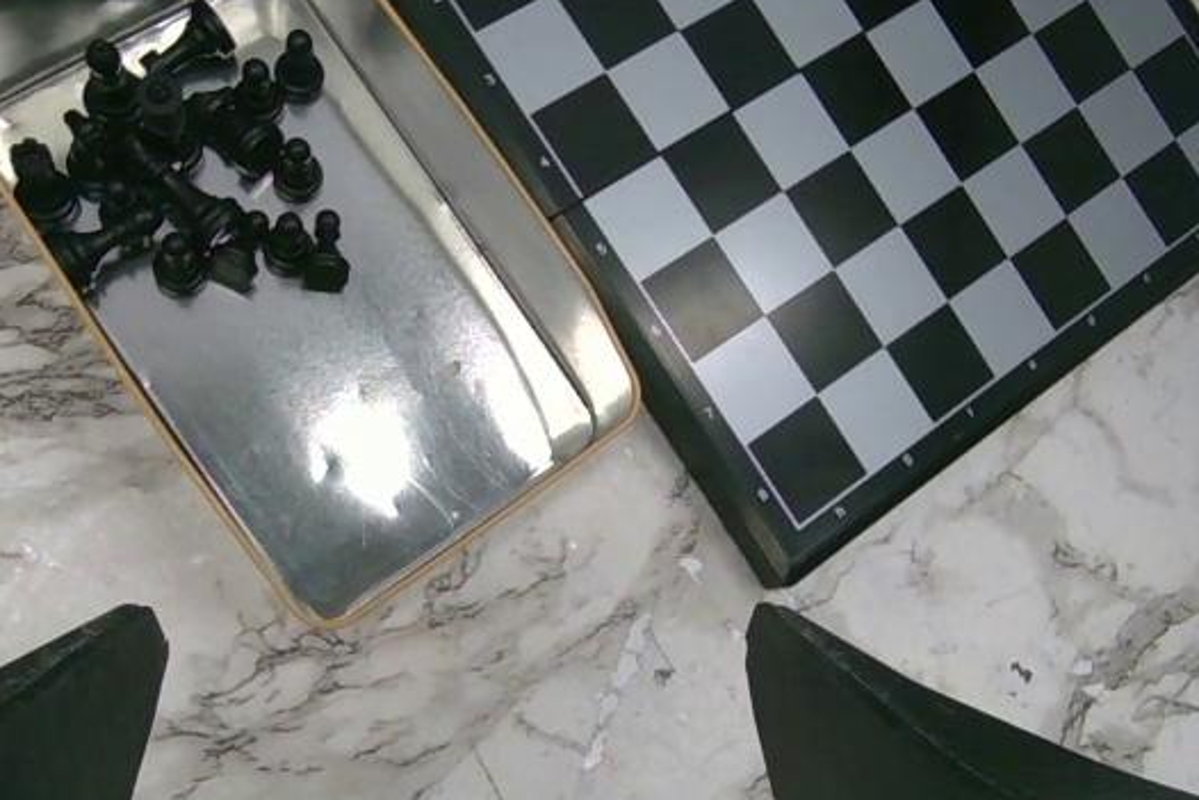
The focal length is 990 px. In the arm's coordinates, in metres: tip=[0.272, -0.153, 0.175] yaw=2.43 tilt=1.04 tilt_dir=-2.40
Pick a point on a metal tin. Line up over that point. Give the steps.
Metal tin: pixel (372, 411)
Where the gripper would land: (365, 645)
Offset right in the image: about 0.000 m
Offset up in the image: about 0.073 m
Image right, in the arm's axes = (cos(yaw), sin(yaw)) = (cos(2.43), sin(2.43)) = (-0.757, 0.653)
Image up, in the arm's axes = (-sin(yaw), cos(yaw)) = (-0.653, -0.757)
Move = offset right * image right + offset up * image up = 0.000 * (-0.757, 0.653) + 0.073 * (-0.653, -0.757) = (-0.048, -0.055) m
New position = tip + move = (0.272, -0.153) + (-0.048, -0.055) = (0.224, -0.208) m
Distance to move = sqrt((-0.048)^2 + (-0.055)^2) = 0.073 m
Lined up before moving (within 0.02 m)? 0.073 >= 0.02, so no
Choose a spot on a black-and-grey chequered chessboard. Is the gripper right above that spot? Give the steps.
Black-and-grey chequered chessboard: pixel (890, 158)
Where the gripper would land: (365, 645)
Offset right in the image: about 0.178 m
Offset up in the image: about 0.169 m
Image right, in the arm's axes = (cos(yaw), sin(yaw)) = (cos(2.43), sin(2.43)) = (-0.757, 0.653)
Image up, in the arm's axes = (-sin(yaw), cos(yaw)) = (-0.653, -0.757)
Move = offset right * image right + offset up * image up = 0.178 * (-0.757, 0.653) + 0.169 * (-0.653, -0.757) = (-0.245, -0.012) m
New position = tip + move = (0.272, -0.153) + (-0.245, -0.012) = (0.027, -0.165) m
Distance to move = sqrt((-0.245)^2 + (-0.012)^2) = 0.245 m
Lined up (within 0.02 m)? 0.245 >= 0.02, so no
